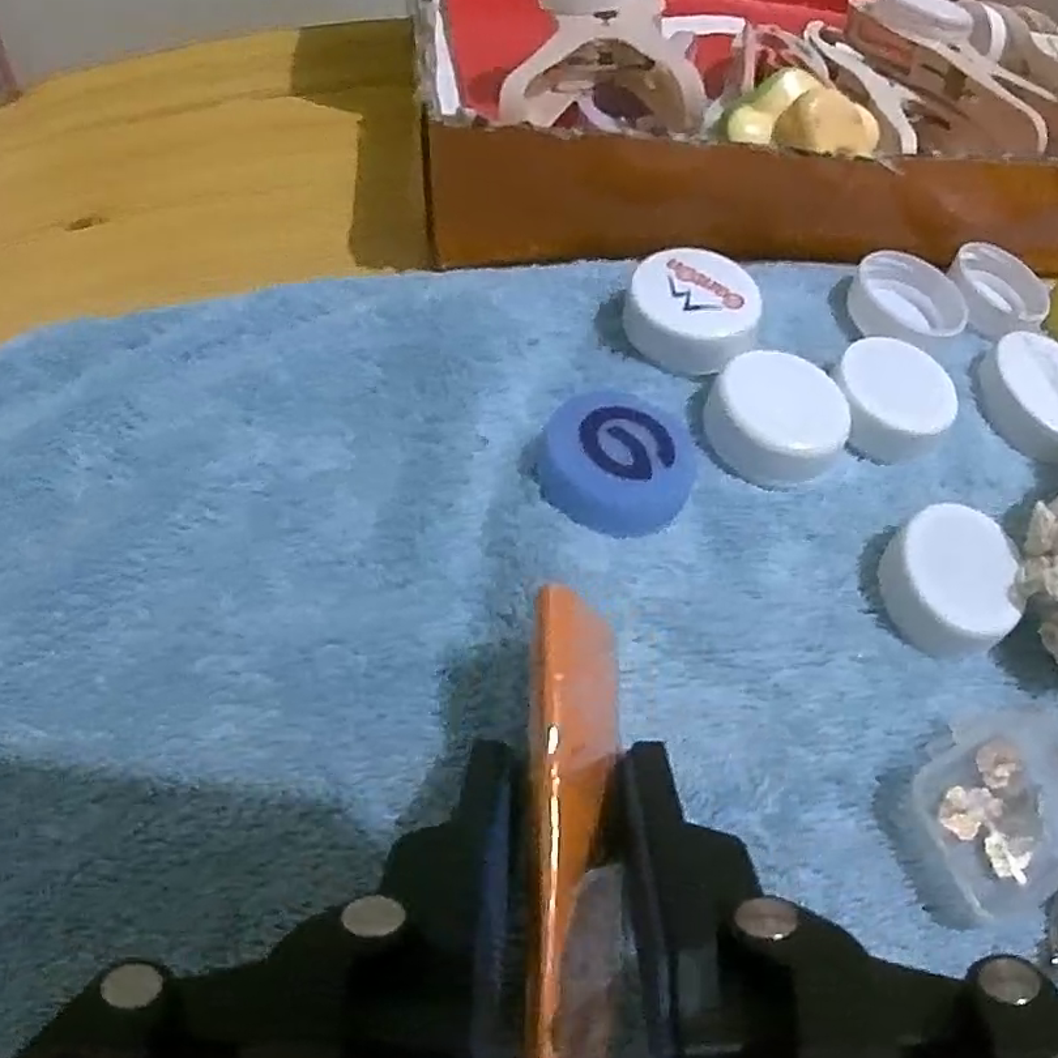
[request] In a selfie-style mirrored version of this photo, is the blue towel near (107, 571) on the left side?
[reply] no
[request] Trimming the image from the bottom edge upward, which of the blue cap near (617, 468) or the orange packet near (571, 662) stays visible longer?
[reply] the blue cap
